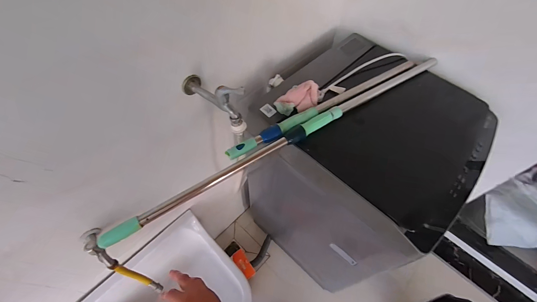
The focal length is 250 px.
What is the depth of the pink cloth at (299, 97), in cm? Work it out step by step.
Endpoints: (273, 105), (318, 86)
Real size ≈ 12.7 cm
Size in the image = √((318 - 273)² + (105 - 86)²) = 49 px
Distance = focal length · real size / size in the image = 250 · 12.7 / 49 = 64.8 cm
